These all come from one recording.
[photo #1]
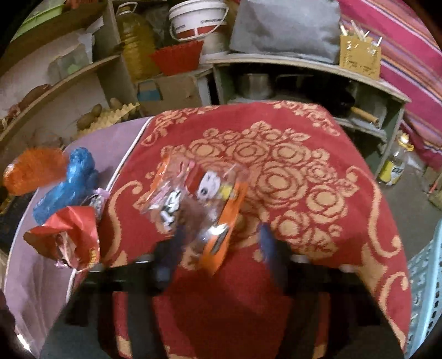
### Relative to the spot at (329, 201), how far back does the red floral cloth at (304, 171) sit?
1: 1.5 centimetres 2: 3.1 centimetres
2

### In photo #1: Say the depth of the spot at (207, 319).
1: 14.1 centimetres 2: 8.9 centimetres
2

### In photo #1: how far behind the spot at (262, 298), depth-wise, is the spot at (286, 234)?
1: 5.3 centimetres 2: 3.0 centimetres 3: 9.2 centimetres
2

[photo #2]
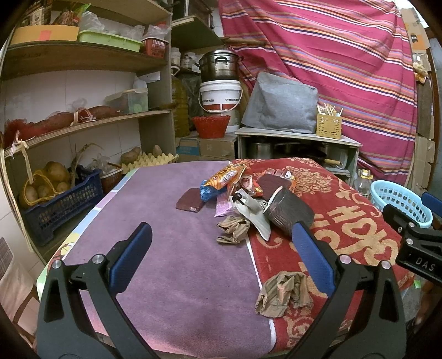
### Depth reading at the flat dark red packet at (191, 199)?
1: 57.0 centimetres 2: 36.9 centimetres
2

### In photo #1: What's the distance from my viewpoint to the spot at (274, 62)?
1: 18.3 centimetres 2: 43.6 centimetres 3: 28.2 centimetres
2

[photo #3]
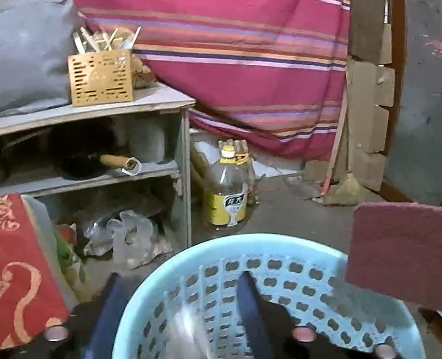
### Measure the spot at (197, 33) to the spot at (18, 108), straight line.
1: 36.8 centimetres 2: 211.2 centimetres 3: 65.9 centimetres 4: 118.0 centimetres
3

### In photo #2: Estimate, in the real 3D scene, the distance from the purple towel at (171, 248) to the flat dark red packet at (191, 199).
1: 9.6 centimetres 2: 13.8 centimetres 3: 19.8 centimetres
2

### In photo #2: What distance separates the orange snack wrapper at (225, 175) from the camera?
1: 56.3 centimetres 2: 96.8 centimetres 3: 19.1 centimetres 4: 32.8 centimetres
4

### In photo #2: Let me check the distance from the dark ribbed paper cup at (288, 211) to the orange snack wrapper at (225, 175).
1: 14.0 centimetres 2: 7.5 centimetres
1

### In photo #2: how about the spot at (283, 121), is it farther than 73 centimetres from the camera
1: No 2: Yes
2

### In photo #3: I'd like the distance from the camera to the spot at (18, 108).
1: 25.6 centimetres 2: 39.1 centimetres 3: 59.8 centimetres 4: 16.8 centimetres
3

